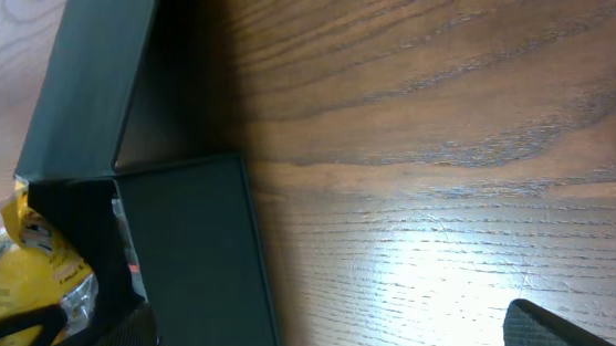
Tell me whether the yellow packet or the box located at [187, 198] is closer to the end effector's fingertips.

box

